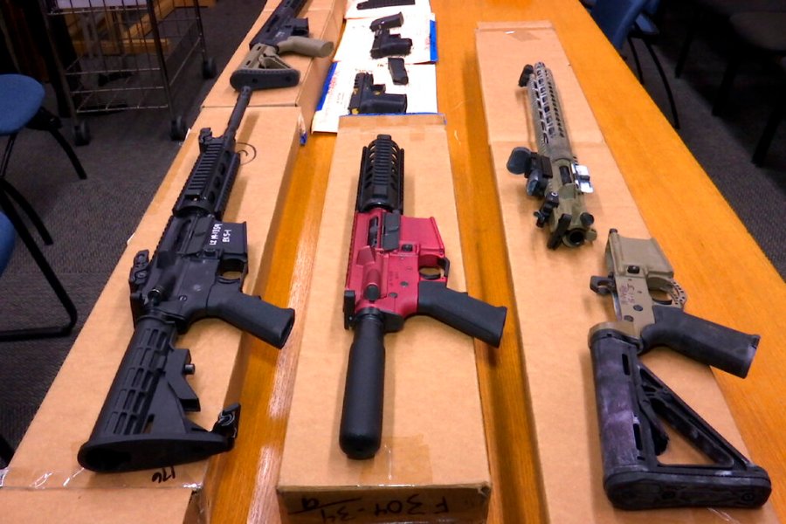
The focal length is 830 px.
the cardboard box at 298,62 distance from lens ... 6 ft.
range to the white paper at 381,76 ... 6 ft.
